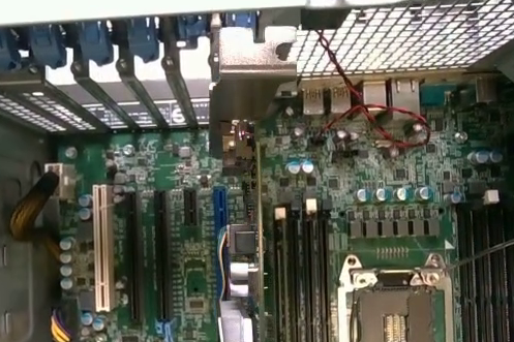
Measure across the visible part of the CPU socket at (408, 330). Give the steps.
Real span: about 7.9 cm
Edges: (336, 332), (454, 330)
Span in pixels = sqrt((454 - 336)^2 + (332 - 330)^2) = 118 px
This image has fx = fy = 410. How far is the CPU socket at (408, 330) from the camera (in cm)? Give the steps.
Depth = focal length * real span / span in pixels = 410 * 7.9 / 118 = 27.4 cm
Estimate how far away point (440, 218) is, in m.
0.275
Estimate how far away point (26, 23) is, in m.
0.139
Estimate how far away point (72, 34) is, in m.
0.174
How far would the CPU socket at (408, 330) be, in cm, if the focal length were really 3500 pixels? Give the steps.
Depth = focal length * real span / span in pixels = 3500 * 7.9 / 118 = 234.3 cm
